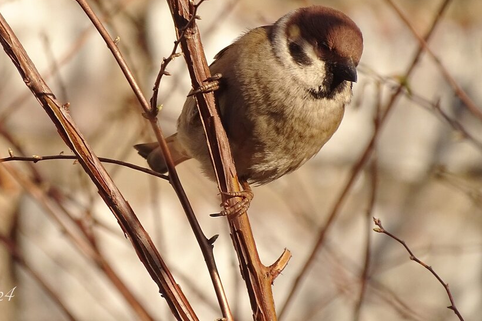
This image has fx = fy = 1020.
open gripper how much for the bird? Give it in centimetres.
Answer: 5.0
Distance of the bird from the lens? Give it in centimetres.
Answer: 36.6
